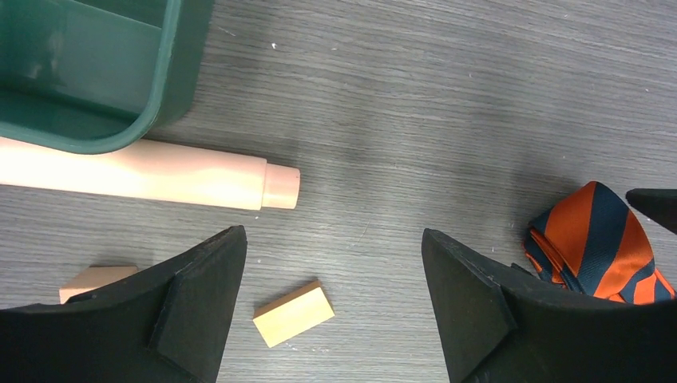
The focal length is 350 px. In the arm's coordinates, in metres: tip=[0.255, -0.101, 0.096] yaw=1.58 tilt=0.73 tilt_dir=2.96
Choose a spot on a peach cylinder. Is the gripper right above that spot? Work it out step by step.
Peach cylinder: at (153, 171)
Where the gripper would land: (311, 200)
Gap right in the picture ~ -0.087 m
Gap up in the picture ~ 0.024 m
Picture right, in the arm's axes = (cos(yaw), sin(yaw)) = (cos(1.58), sin(1.58)) = (-0.009, 1.000)
Picture up, in the arm's axes = (-sin(yaw), cos(yaw)) = (-1.000, -0.009)
Move = gap right * picture right + gap up * picture up = -0.087 * (-0.009, 1.000) + 0.024 * (-1.000, -0.009) = (-0.023, -0.087) m
New position = tip + move = (0.255, -0.101) + (-0.023, -0.087) = (0.232, -0.188) m
Distance to move = sqrt((-0.023)**2 + (-0.087)**2) = 0.090 m
Lined up (within 0.02 m)? 0.090 >= 0.02, so no
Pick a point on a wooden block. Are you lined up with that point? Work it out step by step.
Wooden block: at (302, 309)
Where the gripper would land: (311, 200)
Gap right in the picture ~ -0.008 m
Gap up in the picture ~ -0.073 m
Picture right, in the arm's axes = (cos(yaw), sin(yaw)) = (cos(1.58), sin(1.58)) = (-0.009, 1.000)
Picture up, in the arm's axes = (-sin(yaw), cos(yaw)) = (-1.000, -0.009)
Move = gap right * picture right + gap up * picture up = -0.008 * (-0.009, 1.000) + (-0.073) * (-1.000, -0.009) = (0.073, -0.007) m
New position = tip + move = (0.255, -0.101) + (0.073, -0.007) = (0.328, -0.108) m
Distance to move = sqrt(0.073**2 + (-0.007)**2) = 0.073 m
Lined up (within 0.02 m)? 0.073 >= 0.02, so no
